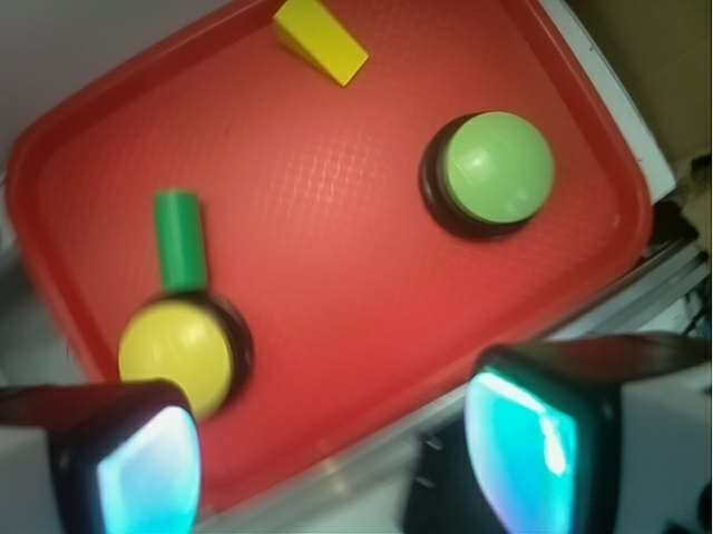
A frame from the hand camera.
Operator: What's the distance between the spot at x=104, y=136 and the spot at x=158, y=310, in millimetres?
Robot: Best guess: 154 millimeters.
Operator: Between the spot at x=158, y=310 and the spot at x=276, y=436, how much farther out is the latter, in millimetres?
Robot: 37 millimeters more distance.
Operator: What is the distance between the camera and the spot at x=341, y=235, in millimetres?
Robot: I'd say 275 millimeters.
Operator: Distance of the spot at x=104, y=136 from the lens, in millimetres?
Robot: Around 274 millimeters.
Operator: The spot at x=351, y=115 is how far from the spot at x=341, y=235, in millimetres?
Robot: It comes to 93 millimeters.
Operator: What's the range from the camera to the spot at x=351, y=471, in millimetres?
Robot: Close to 263 millimeters.
